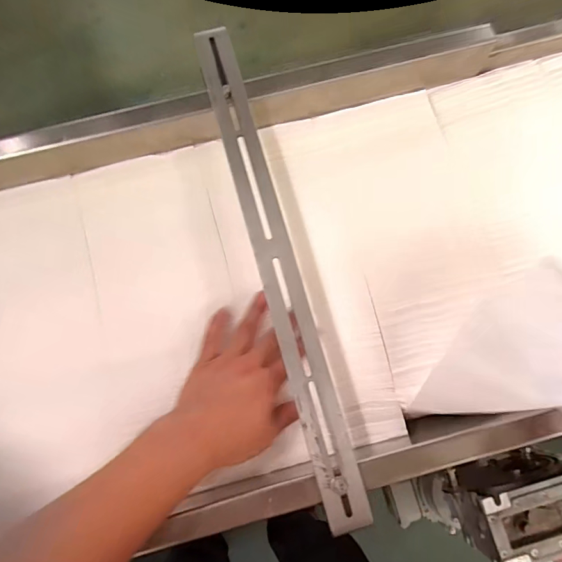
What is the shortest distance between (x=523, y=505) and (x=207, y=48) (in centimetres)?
65.8

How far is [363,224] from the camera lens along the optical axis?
1.734 feet

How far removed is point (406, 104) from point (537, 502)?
521 mm

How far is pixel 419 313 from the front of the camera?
0.498 m

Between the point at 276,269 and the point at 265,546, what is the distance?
0.924 metres

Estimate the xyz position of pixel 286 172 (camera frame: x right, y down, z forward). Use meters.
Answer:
(0.007, -0.137, 0.543)

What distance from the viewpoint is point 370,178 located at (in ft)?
1.800

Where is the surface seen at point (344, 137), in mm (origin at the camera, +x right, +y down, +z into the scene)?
(83, -186, 559)

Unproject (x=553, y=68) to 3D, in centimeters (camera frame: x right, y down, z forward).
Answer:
(36.5, -28.5, 57.5)

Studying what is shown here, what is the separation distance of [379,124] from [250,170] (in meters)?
0.204

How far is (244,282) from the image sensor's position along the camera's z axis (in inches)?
19.60

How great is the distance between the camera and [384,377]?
482 mm

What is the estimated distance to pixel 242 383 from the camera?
433mm

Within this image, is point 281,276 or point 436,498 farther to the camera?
point 436,498

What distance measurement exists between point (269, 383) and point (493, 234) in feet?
1.057

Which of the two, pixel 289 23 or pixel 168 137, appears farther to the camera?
pixel 289 23

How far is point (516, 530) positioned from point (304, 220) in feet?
1.470

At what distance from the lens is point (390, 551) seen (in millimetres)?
1502

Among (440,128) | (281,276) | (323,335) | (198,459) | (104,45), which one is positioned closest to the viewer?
(198,459)

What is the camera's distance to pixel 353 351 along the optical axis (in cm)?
49.1

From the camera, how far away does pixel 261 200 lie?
0.467 metres

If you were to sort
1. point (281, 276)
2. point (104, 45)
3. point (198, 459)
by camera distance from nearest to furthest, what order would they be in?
point (198, 459) < point (281, 276) < point (104, 45)

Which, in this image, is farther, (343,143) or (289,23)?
(289,23)
